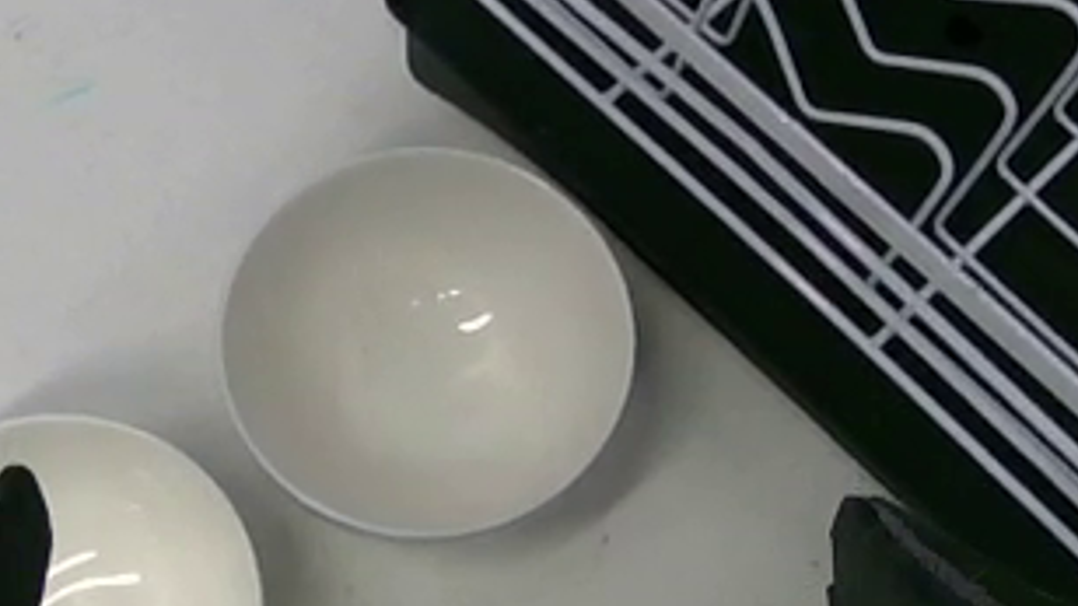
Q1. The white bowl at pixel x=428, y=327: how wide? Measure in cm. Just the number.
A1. 11.7

